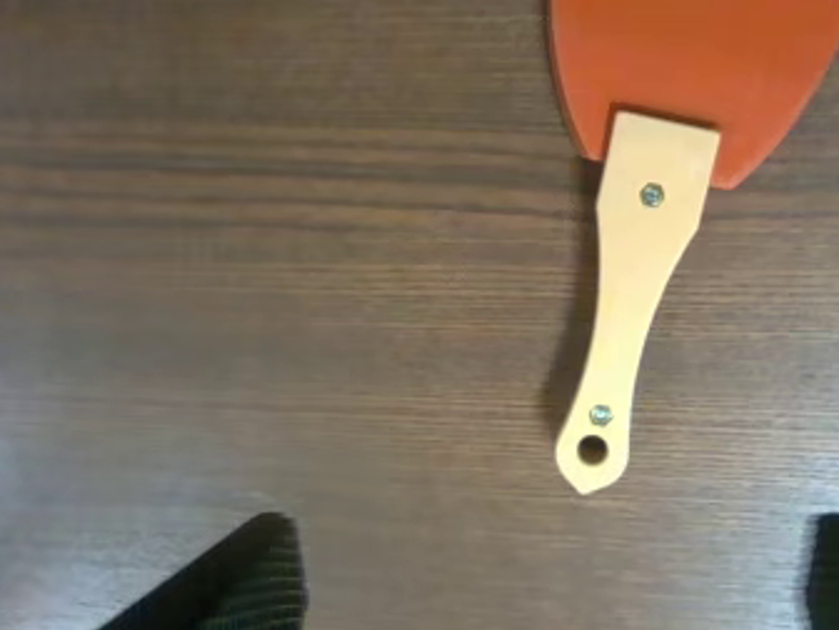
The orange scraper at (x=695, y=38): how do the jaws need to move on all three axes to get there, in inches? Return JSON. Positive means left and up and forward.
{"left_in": -1.9, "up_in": 1.0, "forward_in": 7.8}

